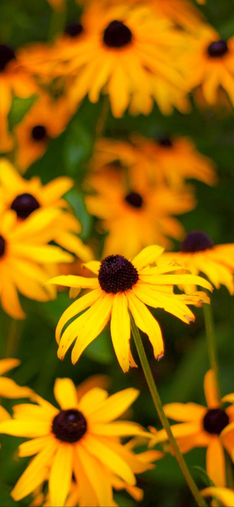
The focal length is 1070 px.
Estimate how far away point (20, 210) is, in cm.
59.5
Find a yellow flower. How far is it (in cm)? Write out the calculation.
Pixel: (121, 300)
Edges: (55, 331), (200, 278)
Apparent size = √((200 - 55)² + (331 - 278)²) = 154 px
Actual size ≈ 6.5 cm
Depth = focal length × actual size / apparent size = 1070 × 6.5 / 154 = 45.2 cm
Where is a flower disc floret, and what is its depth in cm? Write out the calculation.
Pixel: (117, 274)
Edges: (98, 271), (138, 278)
Apparent size = √((138 - 98)² + (278 - 271)²) = 41 px
Actual size ≈ 1.7 cm
Depth = focal length × actual size / apparent size = 1070 × 1.7 / 41 = 44.4 cm
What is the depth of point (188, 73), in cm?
66.4
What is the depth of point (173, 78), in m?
0.64
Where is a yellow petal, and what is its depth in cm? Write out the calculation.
Pixel: (120, 329)
Edges: (119, 292), (123, 371)
Apparent size = √((123 - 119)² + (371 - 292)²) = 79 px
Actual size ≈ 3.2 cm
Depth = focal length × actual size / apparent size = 1070 × 3.2 / 79 = 43.3 cm
